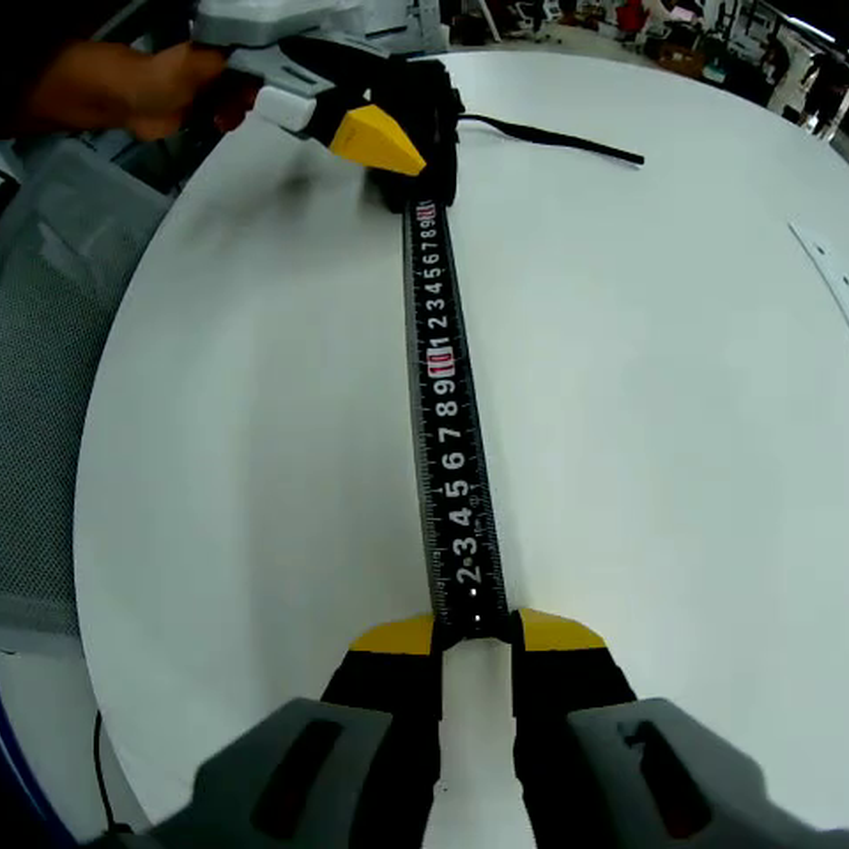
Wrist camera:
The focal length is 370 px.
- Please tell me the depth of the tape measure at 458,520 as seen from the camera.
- Looks like 11.8 centimeters.
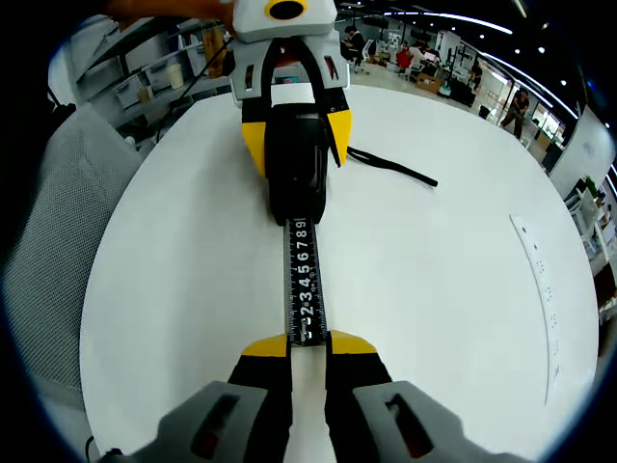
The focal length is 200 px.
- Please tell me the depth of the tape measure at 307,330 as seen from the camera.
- Looks like 11.7 centimeters.
